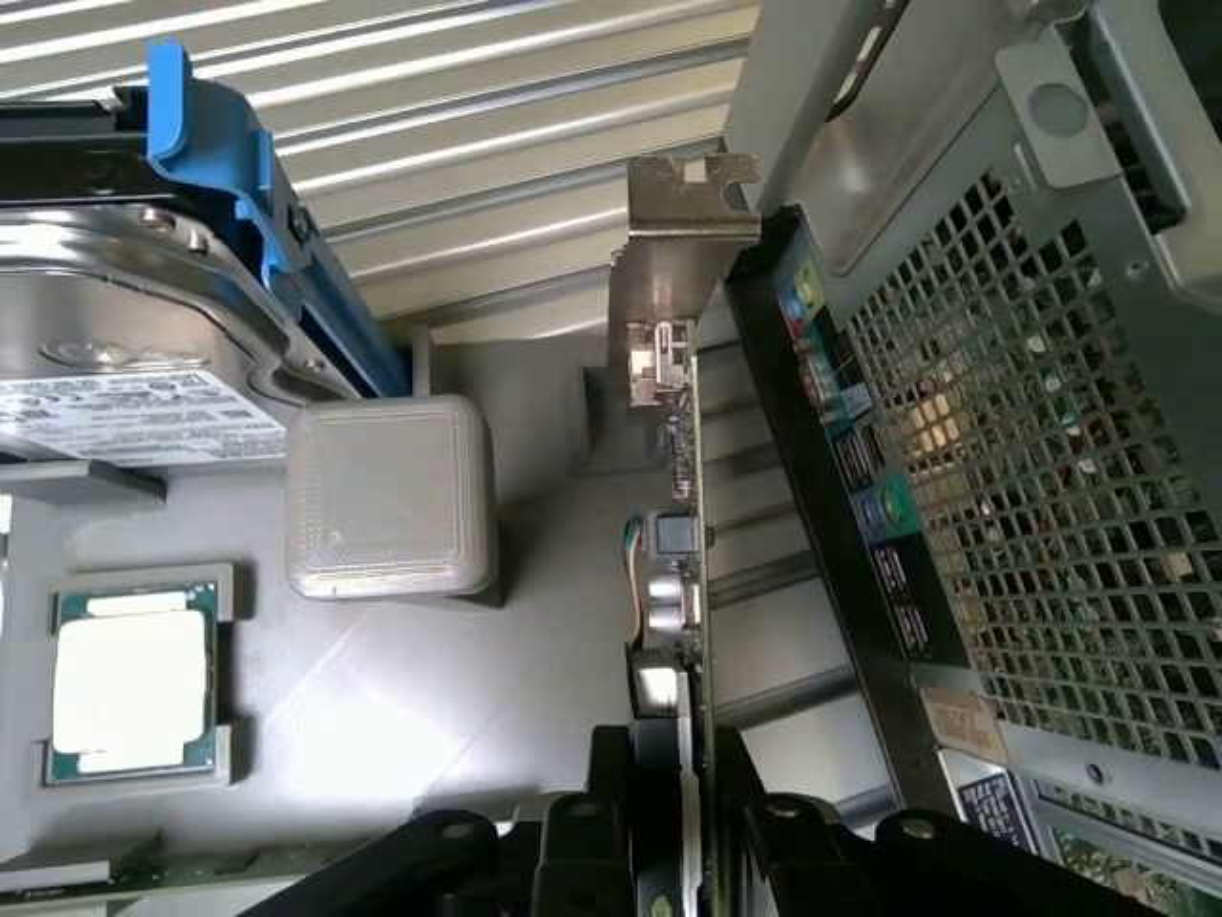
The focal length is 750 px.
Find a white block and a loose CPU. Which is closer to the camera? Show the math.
White block: at (392, 497), depth ≈ 10.6 cm
Loose CPU: at (130, 681), depth ≈ 21.7 cm
Comparison: 10.6 < 21.7
Answer: white block
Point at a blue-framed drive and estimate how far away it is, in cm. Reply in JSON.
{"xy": [115, 325], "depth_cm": 12.8}
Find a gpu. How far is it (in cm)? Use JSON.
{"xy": [680, 574], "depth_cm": 13.8}
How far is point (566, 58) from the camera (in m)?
0.289
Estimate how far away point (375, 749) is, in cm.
23.0
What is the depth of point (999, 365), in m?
0.150
